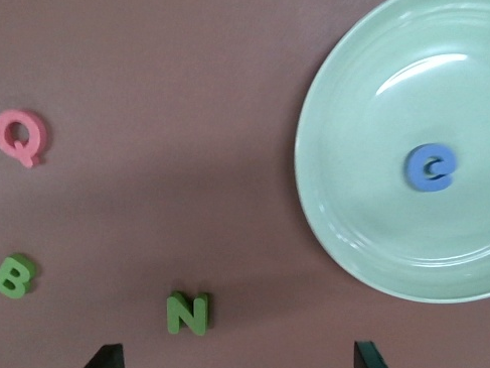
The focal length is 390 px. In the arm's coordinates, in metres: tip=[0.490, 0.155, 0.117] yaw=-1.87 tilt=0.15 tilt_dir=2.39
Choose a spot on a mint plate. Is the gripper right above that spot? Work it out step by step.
Mint plate: at (343, 206)
Spot straight below the gripper: (259, 247)
Error right in the picture ≈ 0.058 m
Error up in the picture ≈ 0.033 m
Picture right, in the arm's axes = (cos(yaw), sin(yaw)) = (cos(-1.87), sin(-1.87)) = (-0.295, -0.956)
Picture up, in the arm's axes = (-sin(yaw), cos(yaw)) = (0.956, -0.295)
Move = error right · picture right + error up · picture up = 0.058 · (-0.295, -0.956) + 0.033 · (0.956, -0.295) = (0.014, -0.065) m
New position = tip + move = (0.490, 0.155) + (0.014, -0.065) = (0.504, 0.090) m
Length of the move = √(0.014² + (-0.065)²) = 0.066 m
Lined up (within 0.02 m)? 0.066 ≥ 0.02, so no
